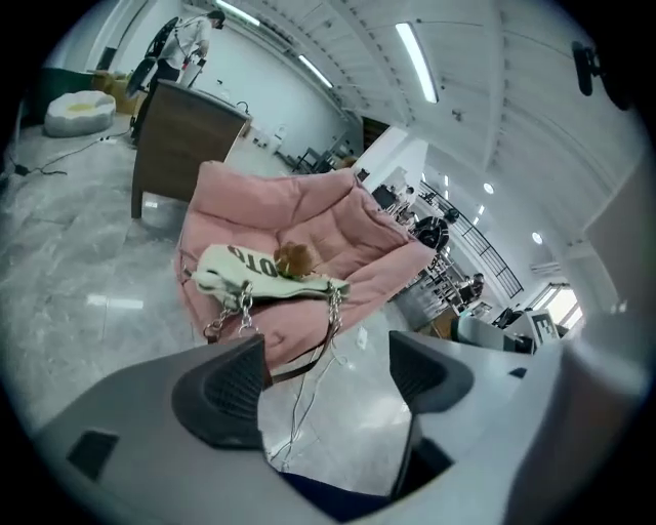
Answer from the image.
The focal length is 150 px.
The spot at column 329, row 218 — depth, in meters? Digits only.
0.718
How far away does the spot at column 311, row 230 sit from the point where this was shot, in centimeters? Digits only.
69.6
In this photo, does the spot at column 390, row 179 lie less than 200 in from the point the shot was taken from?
Yep
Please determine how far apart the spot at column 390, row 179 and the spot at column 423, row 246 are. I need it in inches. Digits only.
130.0
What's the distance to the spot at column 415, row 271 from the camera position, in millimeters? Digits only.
517
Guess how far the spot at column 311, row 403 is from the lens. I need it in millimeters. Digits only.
630
